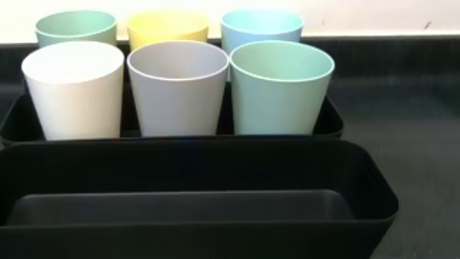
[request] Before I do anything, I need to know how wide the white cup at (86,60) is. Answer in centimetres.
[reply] Approx. 6.5 cm.
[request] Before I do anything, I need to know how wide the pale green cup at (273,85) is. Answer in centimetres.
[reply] Approx. 6.7 cm.
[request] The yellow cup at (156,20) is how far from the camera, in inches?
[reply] Approx. 17.1 in.
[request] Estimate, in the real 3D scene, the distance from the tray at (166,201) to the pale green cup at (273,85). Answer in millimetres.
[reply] Approx. 113 mm.
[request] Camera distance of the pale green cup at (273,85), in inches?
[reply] Approx. 12.5 in.
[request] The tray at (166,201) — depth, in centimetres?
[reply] Approx. 34.2 cm.
